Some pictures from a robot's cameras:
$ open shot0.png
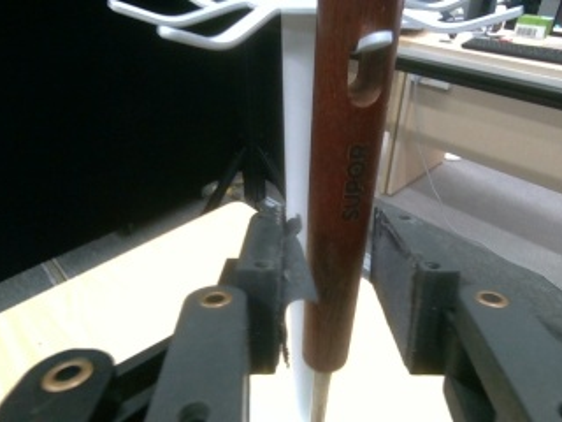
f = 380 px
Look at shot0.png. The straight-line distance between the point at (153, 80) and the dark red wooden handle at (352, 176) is 135 centimeters.
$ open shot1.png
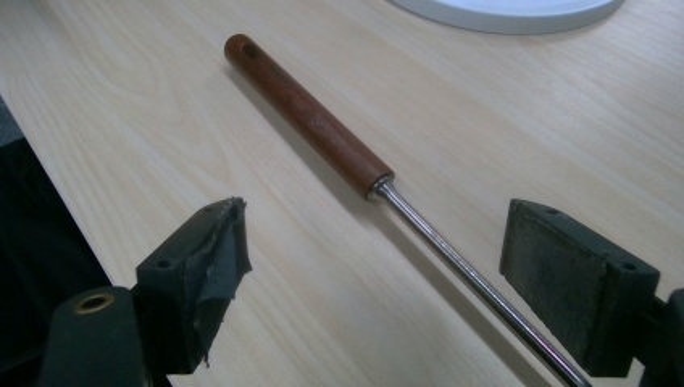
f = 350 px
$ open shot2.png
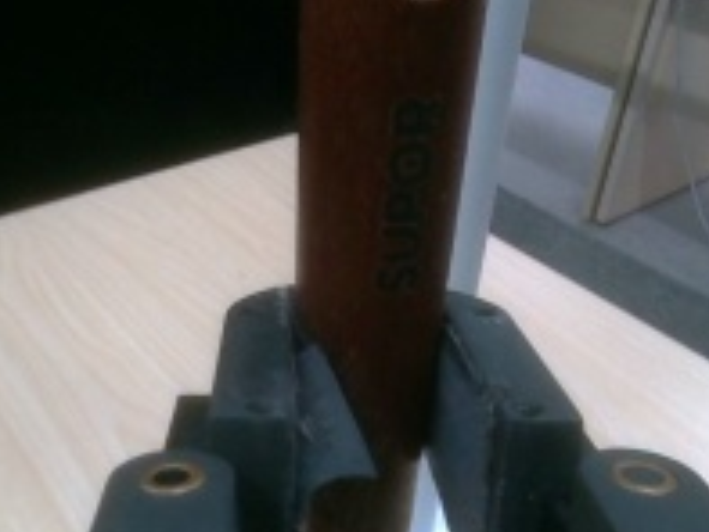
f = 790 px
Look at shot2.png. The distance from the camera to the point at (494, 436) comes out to 8 centimeters.
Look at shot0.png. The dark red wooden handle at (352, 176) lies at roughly 9 centimeters from the camera.
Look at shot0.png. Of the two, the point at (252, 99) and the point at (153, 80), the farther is the point at (252, 99).
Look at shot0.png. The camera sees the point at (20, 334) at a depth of 52 centimeters.
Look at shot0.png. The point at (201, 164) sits 161 centimeters from the camera.
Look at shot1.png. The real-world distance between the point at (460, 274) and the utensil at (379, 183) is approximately 5 centimeters.
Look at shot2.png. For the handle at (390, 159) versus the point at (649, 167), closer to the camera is the handle at (390, 159).
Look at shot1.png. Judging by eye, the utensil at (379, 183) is 14 centimeters from the camera.
